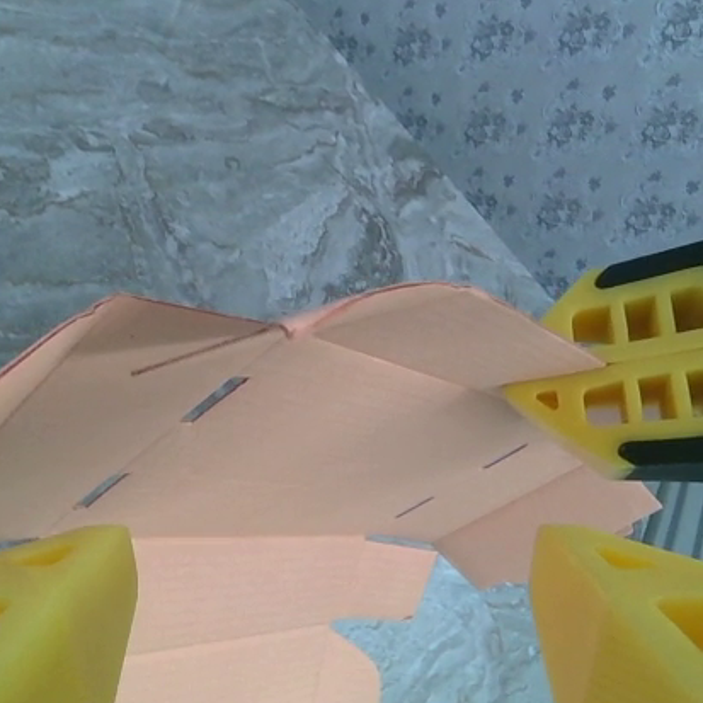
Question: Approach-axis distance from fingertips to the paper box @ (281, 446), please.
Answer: Around 76mm forward.

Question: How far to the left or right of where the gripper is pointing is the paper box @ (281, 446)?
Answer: About 13mm left.

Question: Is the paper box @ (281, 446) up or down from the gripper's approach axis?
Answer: Shift down.

